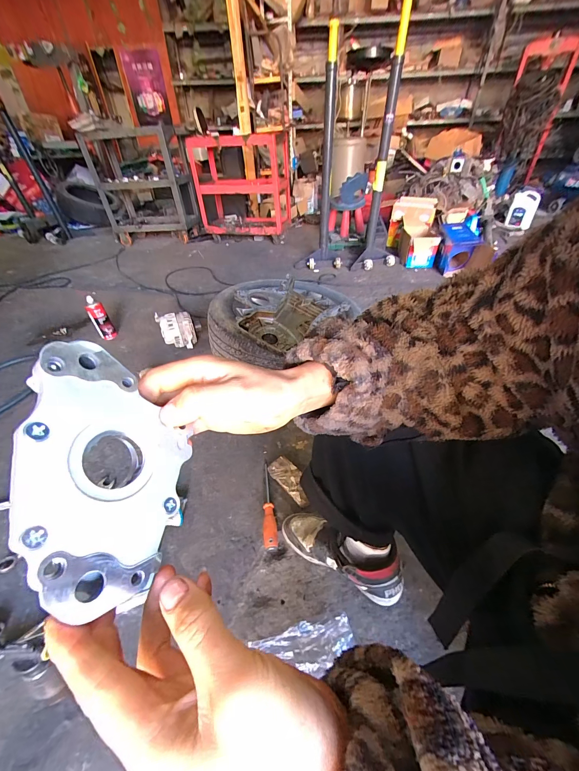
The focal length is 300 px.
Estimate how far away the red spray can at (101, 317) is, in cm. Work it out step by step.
Opposite edges: (87, 295), (112, 340)
True span across the view ≈ 22.9 cm
Span in pixels = √((112 - 87)² + (340 - 295)²) = 51 px
Depth = focal length · true span / span in pixels = 300 · 22.9 / 51 = 134.7 cm
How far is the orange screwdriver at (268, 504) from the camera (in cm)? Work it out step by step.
Opposite edges: (265, 461), (271, 553)
True span across the view ≈ 24.2 cm
Span in pixels = √((271 - 265)² + (553 - 461)²) = 92 px
Depth = focal length · true span / span in pixels = 300 · 24.2 / 92 = 78.9 cm
